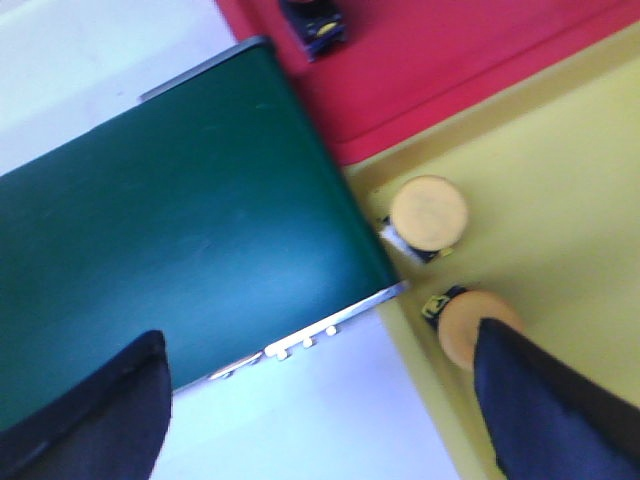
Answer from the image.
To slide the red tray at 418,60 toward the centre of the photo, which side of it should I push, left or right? right
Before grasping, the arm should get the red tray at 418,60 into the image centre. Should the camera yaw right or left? right
